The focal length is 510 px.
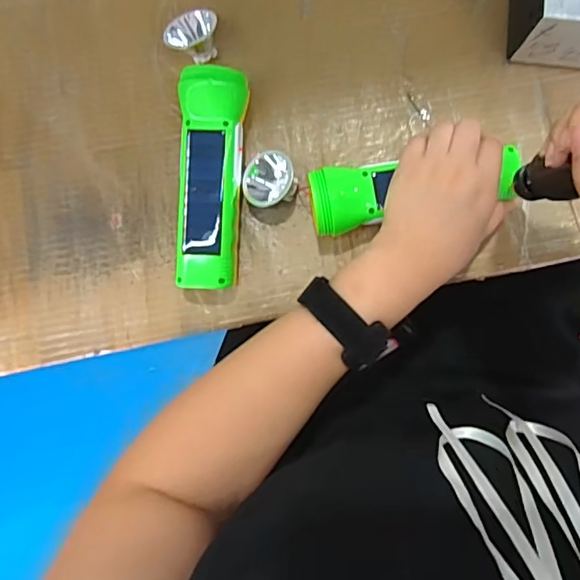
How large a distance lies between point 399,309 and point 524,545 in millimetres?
169

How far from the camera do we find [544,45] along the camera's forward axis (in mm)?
355

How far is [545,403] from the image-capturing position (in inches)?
18.25

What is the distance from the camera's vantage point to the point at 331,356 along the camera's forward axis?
0.340 m

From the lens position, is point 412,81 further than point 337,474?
Yes

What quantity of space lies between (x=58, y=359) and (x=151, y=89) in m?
0.223

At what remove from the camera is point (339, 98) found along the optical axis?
16.10 inches

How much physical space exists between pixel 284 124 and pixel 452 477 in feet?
0.957

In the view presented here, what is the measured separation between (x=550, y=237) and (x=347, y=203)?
175 mm

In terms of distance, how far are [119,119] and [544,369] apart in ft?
1.428

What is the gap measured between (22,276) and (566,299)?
18.51 inches

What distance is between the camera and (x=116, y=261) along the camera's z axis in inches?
16.87

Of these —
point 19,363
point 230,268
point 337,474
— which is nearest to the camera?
point 337,474

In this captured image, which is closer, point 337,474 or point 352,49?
point 337,474

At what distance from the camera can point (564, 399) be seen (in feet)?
1.485

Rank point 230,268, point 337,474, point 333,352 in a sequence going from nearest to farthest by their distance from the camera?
point 337,474, point 333,352, point 230,268

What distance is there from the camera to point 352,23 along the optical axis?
40.2cm

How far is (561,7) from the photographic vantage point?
311mm

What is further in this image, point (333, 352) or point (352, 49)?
point (352, 49)

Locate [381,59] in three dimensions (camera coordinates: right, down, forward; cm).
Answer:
(7.7, -19.5, 40.2)

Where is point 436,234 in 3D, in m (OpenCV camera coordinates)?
(0.100, -0.038, 0.335)

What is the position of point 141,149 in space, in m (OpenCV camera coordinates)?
(-0.117, -0.115, 0.420)

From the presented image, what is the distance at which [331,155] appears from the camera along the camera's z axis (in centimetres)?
40.9
